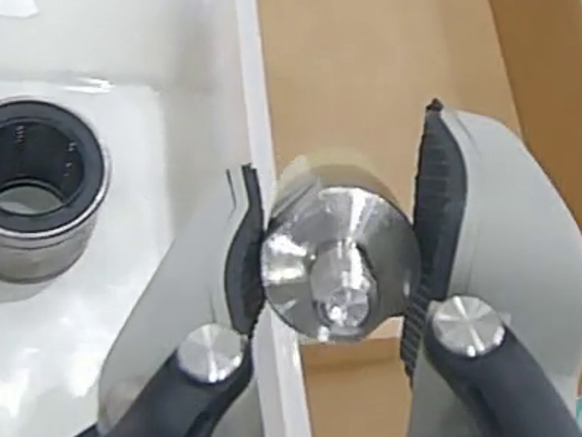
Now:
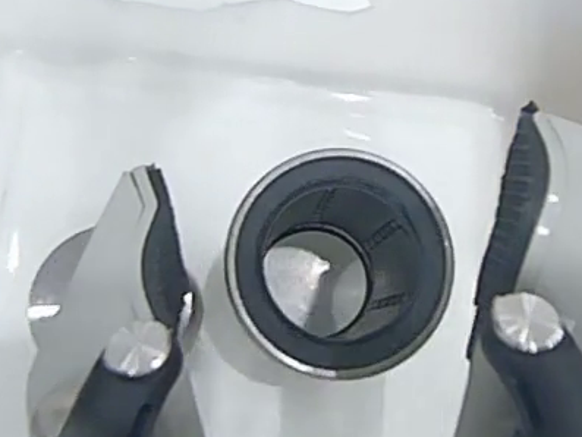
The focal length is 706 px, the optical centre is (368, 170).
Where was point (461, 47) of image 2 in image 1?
[112, 40]
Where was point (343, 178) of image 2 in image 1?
[25, 114]
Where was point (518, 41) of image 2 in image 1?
[151, 31]
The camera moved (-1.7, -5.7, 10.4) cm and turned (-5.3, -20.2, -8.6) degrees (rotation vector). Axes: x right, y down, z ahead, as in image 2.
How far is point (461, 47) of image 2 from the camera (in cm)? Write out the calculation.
Match in image 1: (112, 40)
Lens distortion: small
Corrected for the turn = (112, 40) rotated by (5.3, 20.2, 8.6) degrees = (394, -37)
Parallax in y = -37 - 47 = -84 px
Pixels from centre = -37 - 170 = -207 px
Depth = (focal length * move down - pixels from centre * move ahead) / parallax = (706 * (-5.7) - (-207) * 10.4) / (-84) = (-4024.2 - (-2152.8)) / (-84) = -1871.4 / (-84) = 22.3 cm
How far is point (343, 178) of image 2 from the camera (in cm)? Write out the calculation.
Match in image 1: (25, 114)
Lens distortion: small
Corrected for the turn = (25, 114) rotated by (5.3, 20.2, 8.6) degrees = (310, 27)
Parallax in y = 27 - 178 = -151 px
Pixels from centre = 27 - 170 = -143 px
Depth = (focal length * move down - pixels from centre * move ahead) / parallax = (706 * (-5.7) - (-143) * 10.4) / (-151) = (-4024.2 - (-1487.2)) / (-151) = -2537 / (-151) = 16.8 cm
